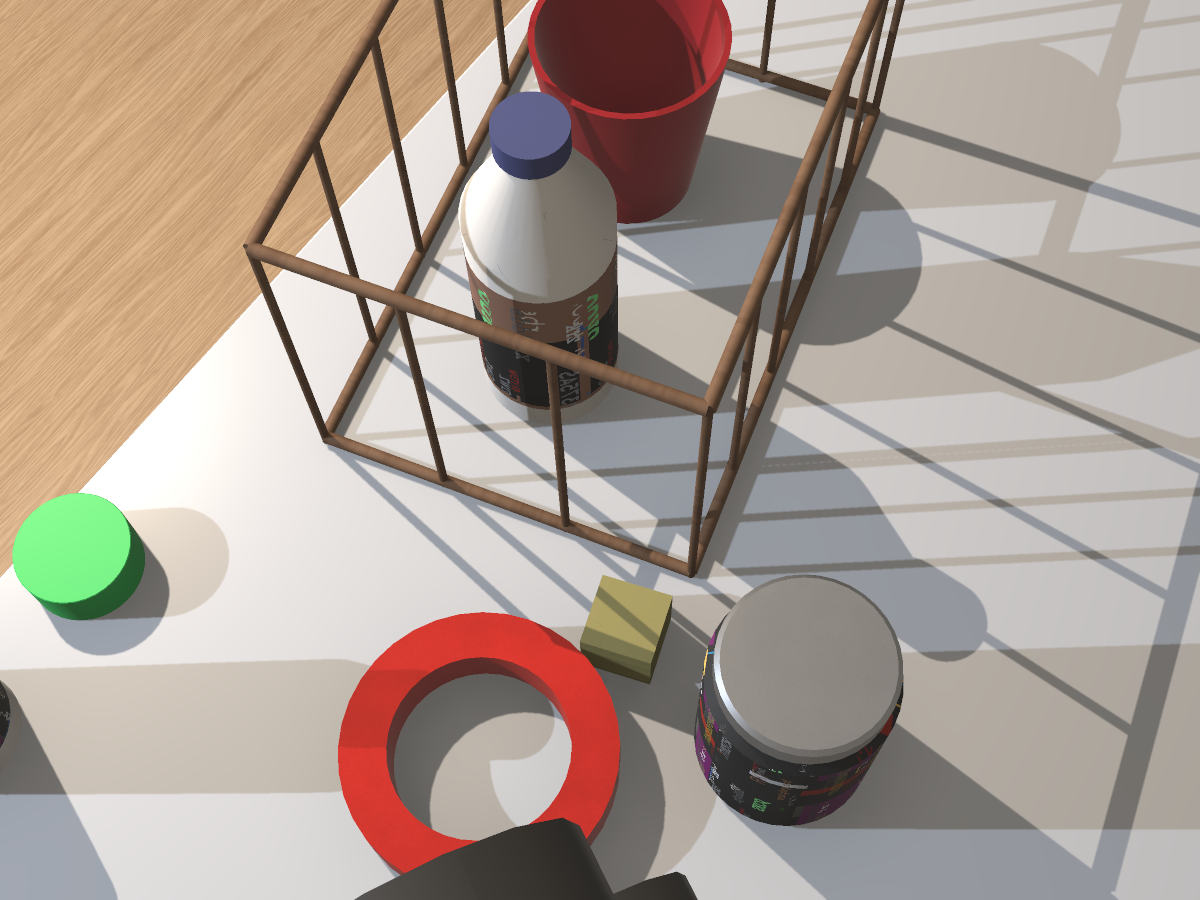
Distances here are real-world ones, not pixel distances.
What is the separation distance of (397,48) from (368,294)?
48.30 inches

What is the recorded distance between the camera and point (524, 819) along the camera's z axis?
677mm

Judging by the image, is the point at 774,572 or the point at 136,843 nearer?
the point at 136,843

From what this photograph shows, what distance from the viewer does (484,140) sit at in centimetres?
81.6

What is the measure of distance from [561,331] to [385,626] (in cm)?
15.4

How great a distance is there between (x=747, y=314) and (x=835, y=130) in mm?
126

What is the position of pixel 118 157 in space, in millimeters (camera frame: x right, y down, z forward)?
(-501, -305, 1693)

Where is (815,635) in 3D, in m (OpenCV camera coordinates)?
(0.078, 0.067, 0.588)

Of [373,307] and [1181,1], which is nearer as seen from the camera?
[373,307]

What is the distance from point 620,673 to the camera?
2.292 ft

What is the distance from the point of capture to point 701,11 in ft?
2.41

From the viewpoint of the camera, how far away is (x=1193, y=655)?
70.1cm

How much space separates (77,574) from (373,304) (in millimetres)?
187

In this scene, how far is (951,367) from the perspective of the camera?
760 mm

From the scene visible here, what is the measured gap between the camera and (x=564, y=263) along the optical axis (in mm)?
629

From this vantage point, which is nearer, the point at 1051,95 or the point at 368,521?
the point at 368,521

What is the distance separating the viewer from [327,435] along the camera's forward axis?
74.2 centimetres

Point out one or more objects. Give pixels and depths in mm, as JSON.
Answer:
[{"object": "cylinder", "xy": [79, 556], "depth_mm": 702}, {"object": "block", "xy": [626, 629], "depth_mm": 677}]
